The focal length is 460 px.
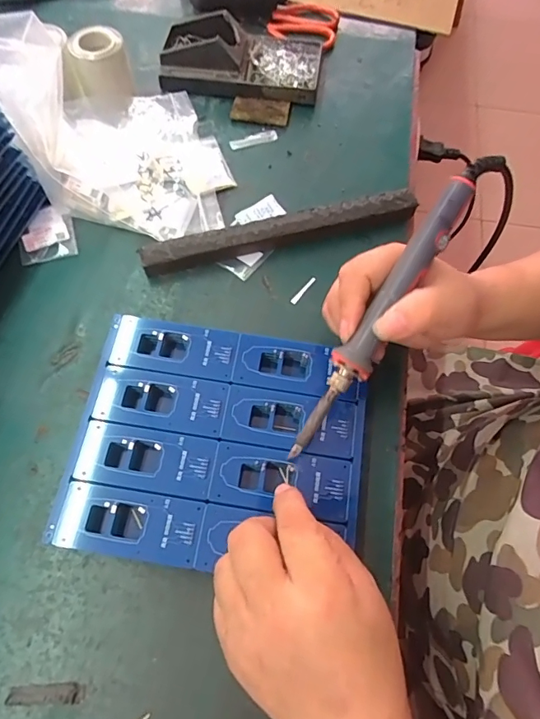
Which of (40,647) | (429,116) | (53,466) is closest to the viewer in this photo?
(40,647)

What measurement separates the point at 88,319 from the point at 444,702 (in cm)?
40.8

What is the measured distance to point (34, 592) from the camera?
0.29 m

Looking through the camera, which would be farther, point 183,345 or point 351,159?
point 351,159

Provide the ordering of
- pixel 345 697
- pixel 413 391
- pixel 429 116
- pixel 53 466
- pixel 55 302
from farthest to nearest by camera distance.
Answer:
1. pixel 429 116
2. pixel 413 391
3. pixel 55 302
4. pixel 53 466
5. pixel 345 697

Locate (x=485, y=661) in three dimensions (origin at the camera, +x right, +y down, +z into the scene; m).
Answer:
(0.125, 0.175, 0.267)

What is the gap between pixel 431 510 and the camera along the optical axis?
40.6cm

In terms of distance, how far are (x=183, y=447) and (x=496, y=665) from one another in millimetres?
222

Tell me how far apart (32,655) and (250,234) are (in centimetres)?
32.6

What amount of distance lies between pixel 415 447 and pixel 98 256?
14.35 inches

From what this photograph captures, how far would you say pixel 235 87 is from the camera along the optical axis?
461 millimetres

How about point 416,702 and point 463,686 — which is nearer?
point 463,686

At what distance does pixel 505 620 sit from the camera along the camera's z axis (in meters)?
0.26

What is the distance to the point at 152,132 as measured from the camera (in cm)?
41.4

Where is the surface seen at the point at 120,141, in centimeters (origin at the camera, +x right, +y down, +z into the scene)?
(-13.2, -19.3, 40.5)

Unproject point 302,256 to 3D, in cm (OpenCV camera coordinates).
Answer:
(2.8, -8.9, 39.4)

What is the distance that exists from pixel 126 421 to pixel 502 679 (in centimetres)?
26.9

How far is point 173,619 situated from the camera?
28.7 centimetres

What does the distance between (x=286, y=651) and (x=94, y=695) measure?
138 millimetres

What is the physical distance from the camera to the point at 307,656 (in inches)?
8.41

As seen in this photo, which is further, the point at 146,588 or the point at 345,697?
the point at 146,588

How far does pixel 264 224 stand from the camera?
0.38 metres

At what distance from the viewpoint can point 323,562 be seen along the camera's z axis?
0.23 metres
